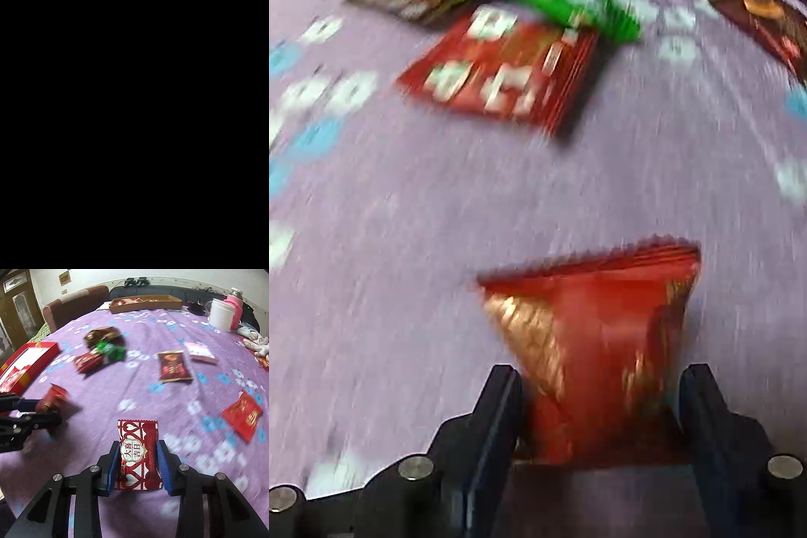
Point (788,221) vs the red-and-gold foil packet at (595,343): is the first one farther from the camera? Yes
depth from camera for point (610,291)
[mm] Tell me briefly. Estimated at 108 millimetres.
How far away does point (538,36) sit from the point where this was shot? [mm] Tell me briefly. 168 millimetres from the camera.
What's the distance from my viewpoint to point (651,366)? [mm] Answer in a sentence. The depth is 102 millimetres.
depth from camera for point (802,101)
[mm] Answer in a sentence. It's 184 millimetres away.
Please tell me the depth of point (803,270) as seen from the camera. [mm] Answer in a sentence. The depth is 149 millimetres.
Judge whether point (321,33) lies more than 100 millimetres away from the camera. Yes
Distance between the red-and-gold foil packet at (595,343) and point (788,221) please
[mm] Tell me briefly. Straight line: 101 millimetres.
